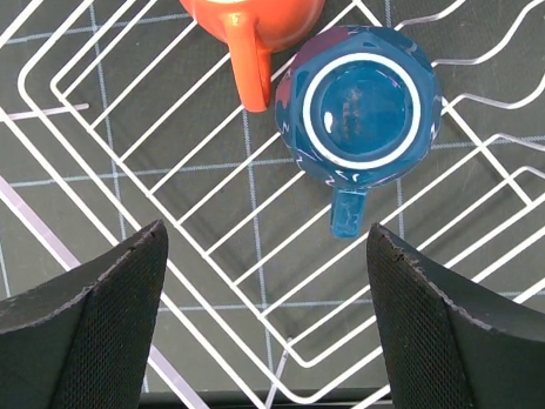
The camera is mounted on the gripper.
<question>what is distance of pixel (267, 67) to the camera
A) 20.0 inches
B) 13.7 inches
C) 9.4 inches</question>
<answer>C)</answer>
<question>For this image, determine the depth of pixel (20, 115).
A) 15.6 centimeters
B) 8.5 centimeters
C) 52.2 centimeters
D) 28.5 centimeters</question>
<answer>D)</answer>
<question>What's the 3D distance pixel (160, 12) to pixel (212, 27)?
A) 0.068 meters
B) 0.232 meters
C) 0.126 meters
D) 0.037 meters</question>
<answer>C)</answer>
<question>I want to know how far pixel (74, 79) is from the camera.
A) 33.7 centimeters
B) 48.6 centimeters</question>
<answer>A)</answer>
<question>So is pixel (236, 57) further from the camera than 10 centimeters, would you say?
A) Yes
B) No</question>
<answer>A)</answer>
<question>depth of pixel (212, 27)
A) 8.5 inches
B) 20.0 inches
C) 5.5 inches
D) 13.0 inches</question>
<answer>A)</answer>
